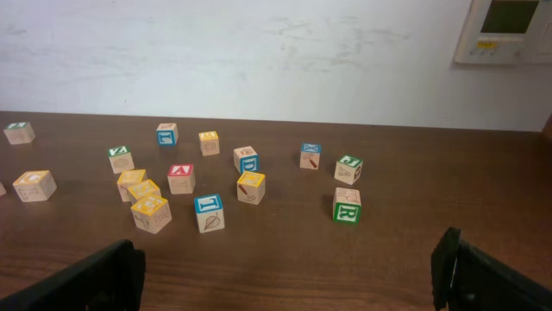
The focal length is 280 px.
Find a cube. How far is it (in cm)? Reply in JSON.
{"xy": [35, 186], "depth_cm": 36.2}
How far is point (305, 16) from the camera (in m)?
0.52
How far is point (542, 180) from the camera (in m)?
0.45
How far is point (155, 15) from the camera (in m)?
0.53
